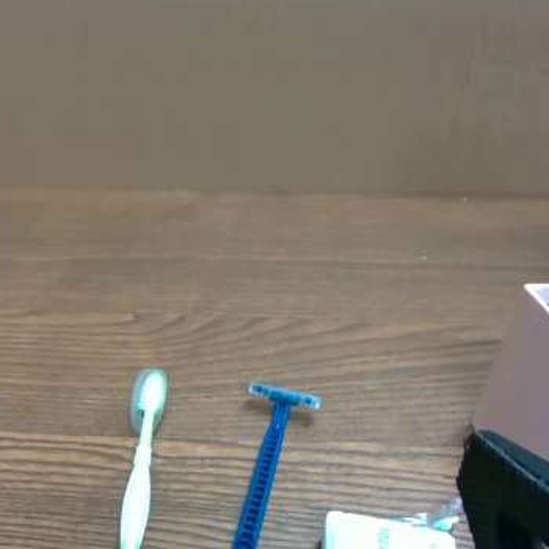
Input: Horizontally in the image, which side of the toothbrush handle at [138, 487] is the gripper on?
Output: Right.
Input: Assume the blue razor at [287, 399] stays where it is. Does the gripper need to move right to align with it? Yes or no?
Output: Yes.
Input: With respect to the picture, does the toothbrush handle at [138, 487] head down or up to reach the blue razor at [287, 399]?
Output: Up.
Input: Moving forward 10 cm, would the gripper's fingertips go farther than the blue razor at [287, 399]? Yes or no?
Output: No.
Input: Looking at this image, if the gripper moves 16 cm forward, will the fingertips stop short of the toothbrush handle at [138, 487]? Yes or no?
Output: No.
